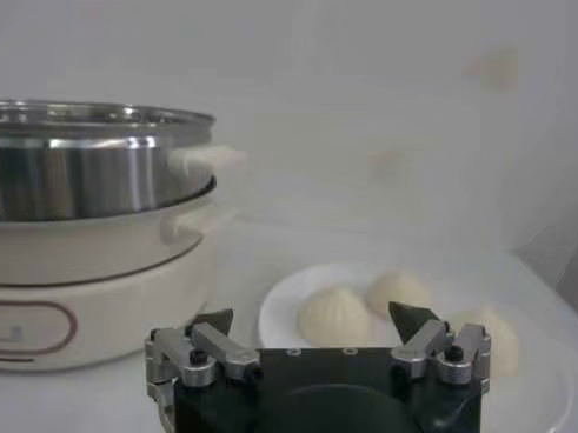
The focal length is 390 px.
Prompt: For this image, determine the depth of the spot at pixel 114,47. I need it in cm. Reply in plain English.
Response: The spot at pixel 114,47 sits about 75.7 cm away.

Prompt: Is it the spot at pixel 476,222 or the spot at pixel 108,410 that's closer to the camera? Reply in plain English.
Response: The spot at pixel 108,410 is in front.

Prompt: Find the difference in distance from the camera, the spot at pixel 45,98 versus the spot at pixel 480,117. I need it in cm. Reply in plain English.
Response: The spot at pixel 45,98 is 13.3 cm farther back.

